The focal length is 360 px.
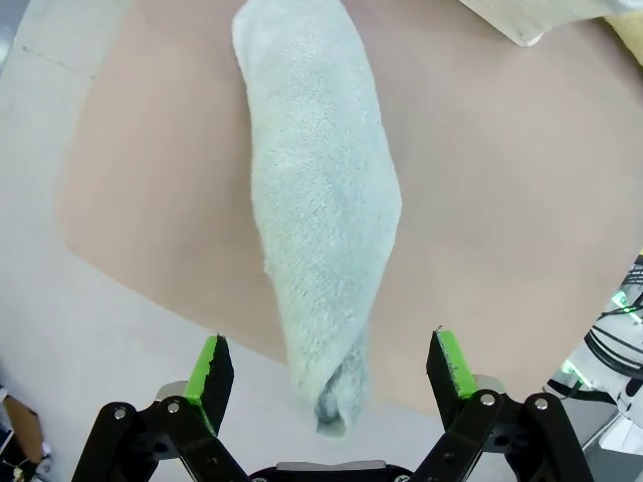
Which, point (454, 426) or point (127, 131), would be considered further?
point (127, 131)

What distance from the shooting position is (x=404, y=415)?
149.3 cm

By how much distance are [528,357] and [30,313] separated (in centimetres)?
187.2

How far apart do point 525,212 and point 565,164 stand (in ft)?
0.210

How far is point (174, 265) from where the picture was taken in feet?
1.001

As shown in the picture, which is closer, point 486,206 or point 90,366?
point 486,206

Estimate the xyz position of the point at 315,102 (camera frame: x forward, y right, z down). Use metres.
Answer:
(0.166, -0.002, -0.068)

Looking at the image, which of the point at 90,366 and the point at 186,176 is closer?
the point at 186,176

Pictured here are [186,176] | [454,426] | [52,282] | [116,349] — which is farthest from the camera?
[116,349]

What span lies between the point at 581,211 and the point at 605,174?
0.051 m

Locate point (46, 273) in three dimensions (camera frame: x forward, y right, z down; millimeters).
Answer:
(1238, -1162, 120)

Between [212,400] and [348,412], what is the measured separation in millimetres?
45

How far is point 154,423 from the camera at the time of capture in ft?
0.298

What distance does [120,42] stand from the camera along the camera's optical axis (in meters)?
0.235

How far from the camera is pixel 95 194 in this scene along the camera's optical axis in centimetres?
27.9

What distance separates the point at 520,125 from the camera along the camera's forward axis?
27.2 centimetres

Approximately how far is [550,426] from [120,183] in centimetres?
32.4

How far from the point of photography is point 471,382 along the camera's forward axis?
10.4cm

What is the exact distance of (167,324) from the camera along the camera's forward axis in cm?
133.4

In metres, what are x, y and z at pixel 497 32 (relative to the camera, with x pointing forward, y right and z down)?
(0.242, 0.149, -0.178)

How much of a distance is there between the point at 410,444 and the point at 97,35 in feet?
7.154

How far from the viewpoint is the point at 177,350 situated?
1383mm

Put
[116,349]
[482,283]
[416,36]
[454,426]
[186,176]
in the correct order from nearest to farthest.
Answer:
[454,426] → [416,36] → [186,176] → [482,283] → [116,349]
